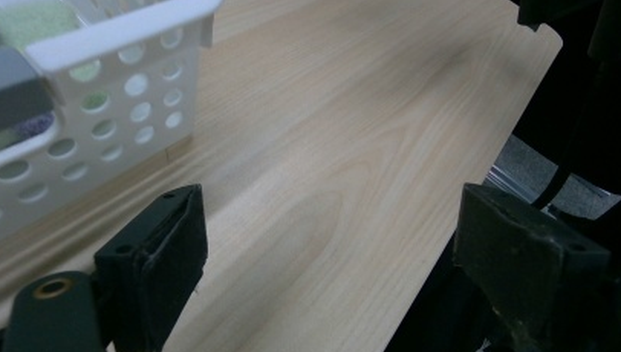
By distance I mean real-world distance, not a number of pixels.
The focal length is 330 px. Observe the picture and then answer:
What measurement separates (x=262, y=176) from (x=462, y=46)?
9.94 inches

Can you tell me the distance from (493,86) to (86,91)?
30.7cm

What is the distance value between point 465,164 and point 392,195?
0.071m

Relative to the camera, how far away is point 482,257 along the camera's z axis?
0.266 feet

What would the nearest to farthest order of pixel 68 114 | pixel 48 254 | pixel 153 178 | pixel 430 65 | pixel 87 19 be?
pixel 68 114
pixel 48 254
pixel 153 178
pixel 87 19
pixel 430 65

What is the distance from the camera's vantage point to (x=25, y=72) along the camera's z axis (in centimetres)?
7.3

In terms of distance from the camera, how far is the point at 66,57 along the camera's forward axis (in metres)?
0.078

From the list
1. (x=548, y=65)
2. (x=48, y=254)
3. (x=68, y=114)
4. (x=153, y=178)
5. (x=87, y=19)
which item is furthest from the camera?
(x=548, y=65)

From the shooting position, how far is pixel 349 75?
242 mm

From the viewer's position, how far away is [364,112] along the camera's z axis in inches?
8.91

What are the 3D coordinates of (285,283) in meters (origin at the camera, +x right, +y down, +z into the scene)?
(-0.011, 0.048, 0.148)

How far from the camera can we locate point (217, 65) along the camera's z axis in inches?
8.22

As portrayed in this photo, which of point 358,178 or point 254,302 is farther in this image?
point 358,178

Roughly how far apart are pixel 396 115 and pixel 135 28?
181 millimetres

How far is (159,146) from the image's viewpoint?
0.156 metres

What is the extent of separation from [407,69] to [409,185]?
115 millimetres

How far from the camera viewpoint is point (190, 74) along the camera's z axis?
0.135 meters

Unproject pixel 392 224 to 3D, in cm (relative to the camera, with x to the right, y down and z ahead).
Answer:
(4.5, 2.7, 18.4)

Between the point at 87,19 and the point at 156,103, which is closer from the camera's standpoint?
the point at 156,103

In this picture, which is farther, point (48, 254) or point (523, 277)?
point (48, 254)

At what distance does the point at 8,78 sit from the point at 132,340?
6.2cm

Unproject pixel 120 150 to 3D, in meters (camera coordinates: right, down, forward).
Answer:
(-0.079, -0.010, 0.137)

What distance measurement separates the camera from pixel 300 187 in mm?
178
